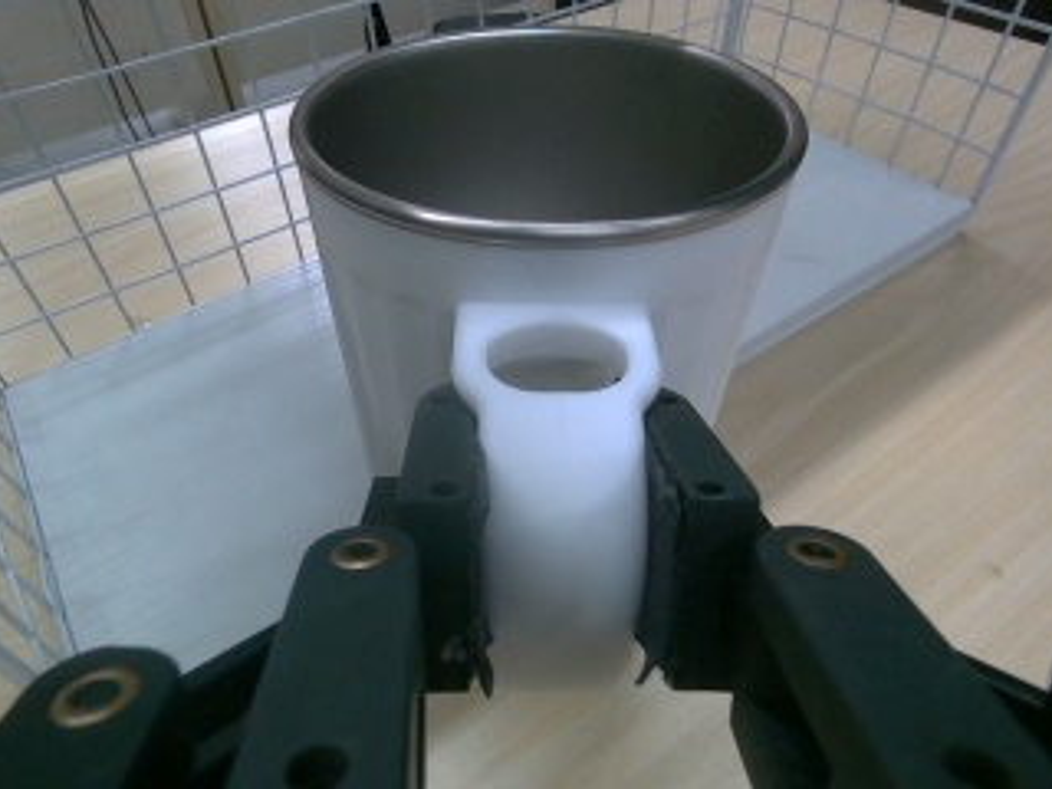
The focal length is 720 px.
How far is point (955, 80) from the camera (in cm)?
43.6
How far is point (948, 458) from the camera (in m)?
0.243
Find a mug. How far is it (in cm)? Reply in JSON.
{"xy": [550, 169], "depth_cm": 19.2}
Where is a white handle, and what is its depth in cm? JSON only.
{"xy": [553, 366], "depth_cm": 11.1}
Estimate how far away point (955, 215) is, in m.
0.314
